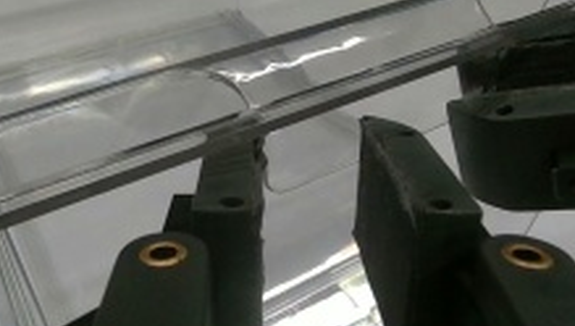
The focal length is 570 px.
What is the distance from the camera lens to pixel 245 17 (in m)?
0.309

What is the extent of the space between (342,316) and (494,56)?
108mm

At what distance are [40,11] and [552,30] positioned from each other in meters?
0.239

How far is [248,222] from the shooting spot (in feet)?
0.237

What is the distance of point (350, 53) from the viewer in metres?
0.121

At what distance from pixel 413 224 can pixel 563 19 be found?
7.2 cm

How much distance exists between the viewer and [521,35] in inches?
4.50

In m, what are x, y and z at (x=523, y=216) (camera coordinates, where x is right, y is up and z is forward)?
(0.093, -0.021, 0.231)

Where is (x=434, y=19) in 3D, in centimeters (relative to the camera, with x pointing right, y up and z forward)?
(3.3, 3.3, 13.0)

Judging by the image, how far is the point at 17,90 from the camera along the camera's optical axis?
10.07 inches

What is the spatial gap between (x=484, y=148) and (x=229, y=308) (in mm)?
60

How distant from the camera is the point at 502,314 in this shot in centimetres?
6.0

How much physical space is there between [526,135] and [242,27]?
0.222 meters

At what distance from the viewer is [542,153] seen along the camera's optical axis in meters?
0.107

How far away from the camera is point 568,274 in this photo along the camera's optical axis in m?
0.063

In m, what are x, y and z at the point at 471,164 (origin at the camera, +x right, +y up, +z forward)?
(0.036, 0.000, 0.114)

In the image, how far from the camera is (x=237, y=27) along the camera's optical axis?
307 mm
